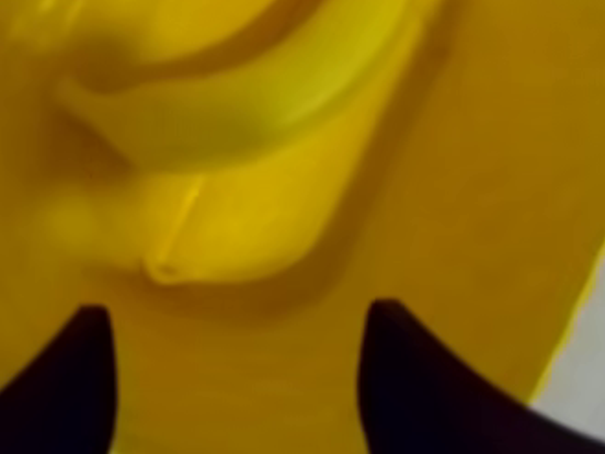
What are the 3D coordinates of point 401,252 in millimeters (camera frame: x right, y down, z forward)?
(38, 10, 271)

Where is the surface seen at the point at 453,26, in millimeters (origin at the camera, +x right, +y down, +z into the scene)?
(64, -82, 282)

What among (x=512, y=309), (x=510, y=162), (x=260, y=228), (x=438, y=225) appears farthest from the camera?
(x=260, y=228)

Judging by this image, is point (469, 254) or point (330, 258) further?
point (330, 258)

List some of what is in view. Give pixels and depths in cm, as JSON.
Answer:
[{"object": "banana", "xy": [296, 63], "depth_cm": 27.6}, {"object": "yellow basket", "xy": [532, 232], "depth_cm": 21.2}]

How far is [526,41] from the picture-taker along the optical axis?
245mm

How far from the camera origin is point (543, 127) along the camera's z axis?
0.734 ft

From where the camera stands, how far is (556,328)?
7.39 inches

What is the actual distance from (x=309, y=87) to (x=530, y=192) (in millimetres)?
101

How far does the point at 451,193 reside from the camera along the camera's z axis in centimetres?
25.8

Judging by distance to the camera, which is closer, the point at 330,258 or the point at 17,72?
the point at 17,72

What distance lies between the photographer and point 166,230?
0.902 ft

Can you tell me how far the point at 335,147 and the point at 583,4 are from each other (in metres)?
0.12

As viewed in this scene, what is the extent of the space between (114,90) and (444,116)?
0.424ft

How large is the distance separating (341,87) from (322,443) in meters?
0.14

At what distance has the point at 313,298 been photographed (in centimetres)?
28.3

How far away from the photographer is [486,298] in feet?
0.72

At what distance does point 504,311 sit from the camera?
0.21m
